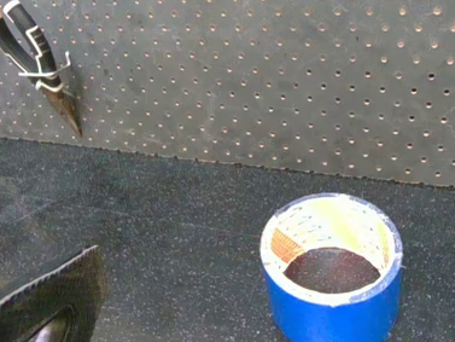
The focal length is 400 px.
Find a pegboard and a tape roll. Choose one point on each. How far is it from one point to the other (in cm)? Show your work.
Pegboard: pixel (445, 56), depth ~ 31.5 cm
Tape roll: pixel (330, 220), depth ~ 29.2 cm
Offset across the image ~ 15.8 cm
Depth offset = 31.5 - 29.2 = 2.3 cm
Straight-line distance = sqrt(offset across the image**2 + depth offset**2) = sqrt(15.8**2 + 2.3**2) = 16.0 cm
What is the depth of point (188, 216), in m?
0.357
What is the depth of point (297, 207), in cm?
27.5
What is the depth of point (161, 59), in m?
0.399
